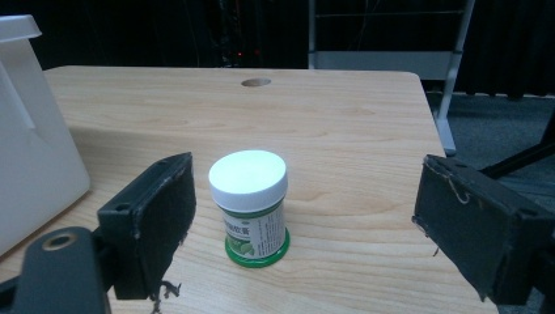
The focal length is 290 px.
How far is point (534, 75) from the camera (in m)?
1.890
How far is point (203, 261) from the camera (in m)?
0.166
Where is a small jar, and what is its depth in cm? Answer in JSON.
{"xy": [248, 175], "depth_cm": 14.3}
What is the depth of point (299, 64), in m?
2.078
